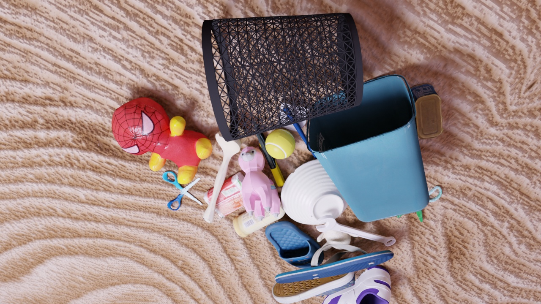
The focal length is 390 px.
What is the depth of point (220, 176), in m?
0.84
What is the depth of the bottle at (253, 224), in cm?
94.9
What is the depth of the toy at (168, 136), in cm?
84.2
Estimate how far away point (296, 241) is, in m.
0.95
